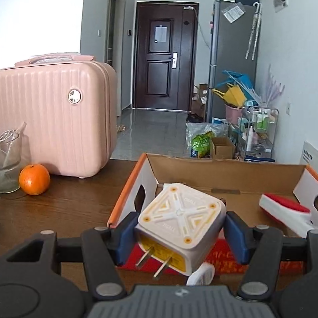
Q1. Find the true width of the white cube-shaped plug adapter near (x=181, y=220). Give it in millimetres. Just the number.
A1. 44

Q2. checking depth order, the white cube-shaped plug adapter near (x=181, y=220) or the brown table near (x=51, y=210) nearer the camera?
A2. white cube-shaped plug adapter

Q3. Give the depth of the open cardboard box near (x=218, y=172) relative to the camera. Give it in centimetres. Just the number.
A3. 47.7

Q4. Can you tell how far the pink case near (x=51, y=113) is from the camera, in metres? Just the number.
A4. 0.430

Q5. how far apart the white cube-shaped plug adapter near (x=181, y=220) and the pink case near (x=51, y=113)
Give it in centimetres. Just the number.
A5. 40.7

